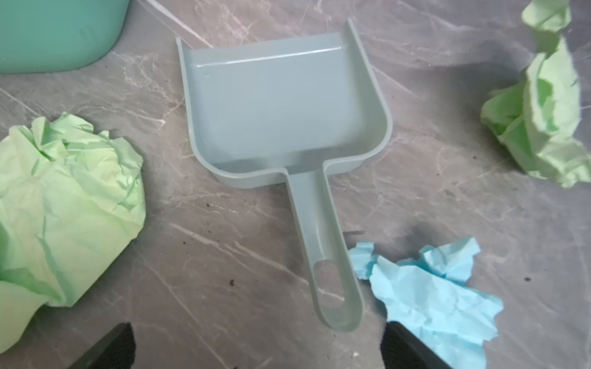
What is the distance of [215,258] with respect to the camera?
0.15 meters

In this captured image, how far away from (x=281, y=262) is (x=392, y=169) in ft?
0.31

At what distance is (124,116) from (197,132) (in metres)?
0.06

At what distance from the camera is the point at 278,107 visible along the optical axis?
0.603 feet

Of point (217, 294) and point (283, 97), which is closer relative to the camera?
point (217, 294)

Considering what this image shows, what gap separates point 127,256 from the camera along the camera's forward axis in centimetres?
13.8

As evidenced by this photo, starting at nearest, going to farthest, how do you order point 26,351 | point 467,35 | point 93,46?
point 26,351, point 93,46, point 467,35

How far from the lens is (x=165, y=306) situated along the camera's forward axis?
0.439ft

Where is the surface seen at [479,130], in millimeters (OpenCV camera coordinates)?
(128, -36, 206)

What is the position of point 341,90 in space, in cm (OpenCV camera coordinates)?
(3.2, -6.4, 19.7)

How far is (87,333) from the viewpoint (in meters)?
0.12

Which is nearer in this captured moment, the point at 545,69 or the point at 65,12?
the point at 65,12

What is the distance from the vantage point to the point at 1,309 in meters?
0.10

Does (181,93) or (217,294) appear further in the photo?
(181,93)

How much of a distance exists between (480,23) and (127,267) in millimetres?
317

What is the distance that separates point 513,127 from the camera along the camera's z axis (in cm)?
18.7

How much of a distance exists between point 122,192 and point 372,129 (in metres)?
0.16

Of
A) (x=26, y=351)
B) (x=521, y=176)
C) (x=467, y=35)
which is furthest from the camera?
(x=467, y=35)

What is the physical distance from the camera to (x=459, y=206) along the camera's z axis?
0.18m

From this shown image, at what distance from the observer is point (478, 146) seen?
0.20m

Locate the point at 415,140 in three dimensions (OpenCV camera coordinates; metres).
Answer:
(0.081, -0.028, 0.195)

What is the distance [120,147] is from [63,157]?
30 mm

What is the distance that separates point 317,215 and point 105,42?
18.0 centimetres
